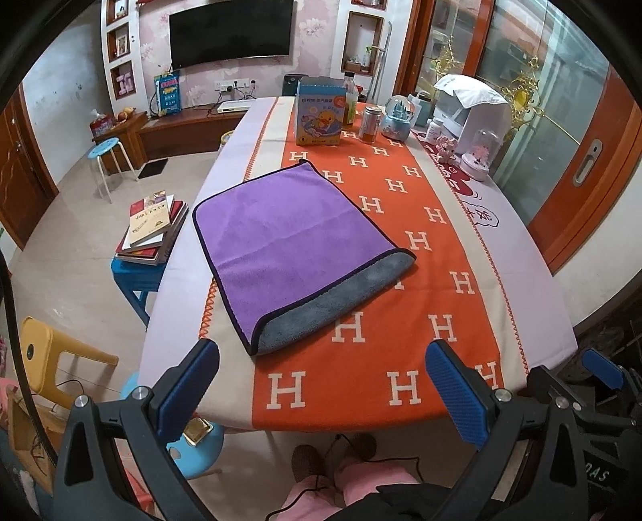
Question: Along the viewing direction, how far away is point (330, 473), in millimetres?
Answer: Approximately 749 mm.

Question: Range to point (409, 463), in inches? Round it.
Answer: Approximately 31 in.

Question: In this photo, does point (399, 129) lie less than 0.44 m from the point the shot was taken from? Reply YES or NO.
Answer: NO.

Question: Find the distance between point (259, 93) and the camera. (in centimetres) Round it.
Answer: Approximately 183 cm.

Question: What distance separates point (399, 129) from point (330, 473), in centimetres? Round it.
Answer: Approximately 130 cm.

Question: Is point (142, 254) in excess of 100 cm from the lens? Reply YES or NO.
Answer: NO.

